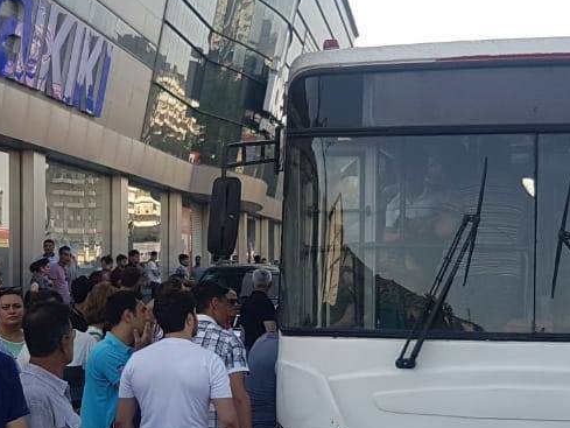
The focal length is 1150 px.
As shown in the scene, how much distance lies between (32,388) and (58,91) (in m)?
20.9

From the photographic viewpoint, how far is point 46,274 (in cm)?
2121

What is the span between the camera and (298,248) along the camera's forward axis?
560 centimetres

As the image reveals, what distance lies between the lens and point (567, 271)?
5171 millimetres

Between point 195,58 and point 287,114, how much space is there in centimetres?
3055

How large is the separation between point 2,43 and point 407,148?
1710 centimetres

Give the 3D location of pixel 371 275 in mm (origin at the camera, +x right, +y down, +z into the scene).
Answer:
(407, 292, 5411)

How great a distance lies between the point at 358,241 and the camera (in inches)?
214

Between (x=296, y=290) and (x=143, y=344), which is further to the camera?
(x=143, y=344)

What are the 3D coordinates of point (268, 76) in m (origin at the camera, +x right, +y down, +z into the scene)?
(-0.62, -5.38, 45.80)

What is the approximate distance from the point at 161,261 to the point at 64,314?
31594 millimetres

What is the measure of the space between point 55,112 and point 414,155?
20.0 meters

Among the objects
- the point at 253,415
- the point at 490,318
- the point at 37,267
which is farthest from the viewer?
the point at 37,267

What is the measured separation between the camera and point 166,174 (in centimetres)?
3386

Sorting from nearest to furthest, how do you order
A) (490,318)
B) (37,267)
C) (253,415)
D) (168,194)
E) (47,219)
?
(490,318), (253,415), (37,267), (47,219), (168,194)

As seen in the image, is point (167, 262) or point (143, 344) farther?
point (167, 262)

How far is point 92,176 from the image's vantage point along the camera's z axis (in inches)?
1160

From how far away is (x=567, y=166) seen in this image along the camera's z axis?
5255 millimetres

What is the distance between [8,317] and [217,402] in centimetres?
176

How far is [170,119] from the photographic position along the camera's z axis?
111 feet

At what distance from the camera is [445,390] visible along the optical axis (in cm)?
515

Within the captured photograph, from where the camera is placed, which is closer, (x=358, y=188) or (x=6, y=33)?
(x=358, y=188)

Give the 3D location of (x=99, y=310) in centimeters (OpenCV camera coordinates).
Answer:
(-106, 55, 659)
